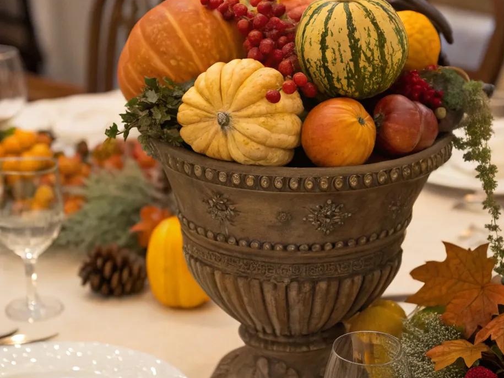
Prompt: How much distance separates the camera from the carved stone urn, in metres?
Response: 1.50 meters.

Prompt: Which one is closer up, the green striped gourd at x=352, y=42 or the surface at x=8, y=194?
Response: The green striped gourd at x=352, y=42.

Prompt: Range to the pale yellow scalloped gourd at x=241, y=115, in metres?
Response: 1.44 meters.

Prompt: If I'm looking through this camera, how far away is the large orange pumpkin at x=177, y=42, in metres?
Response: 1.57 meters.

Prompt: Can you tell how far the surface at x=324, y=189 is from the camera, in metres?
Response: 1.44 meters.

